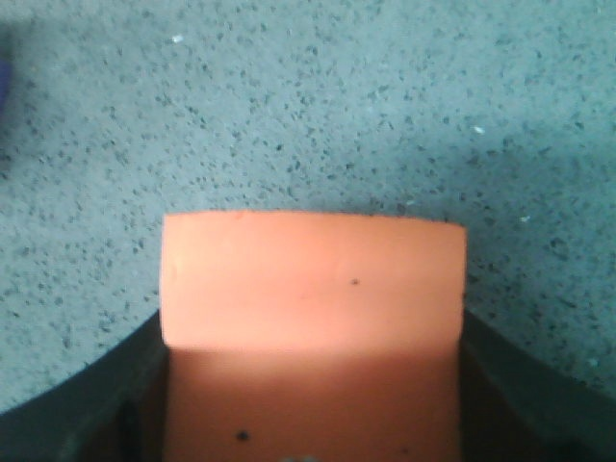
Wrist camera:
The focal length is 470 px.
| deeper object, the spot at <306, 83> vs the spot at <504, 330> | spot at <306, 83> |
| the spot at <75, 31> depth beyond the spot at <539, 31> (centimeters) | 3.3 |
| 3D dist the spot at <485, 391> to the spot at <74, 184> (centimeters) | 16.0 |
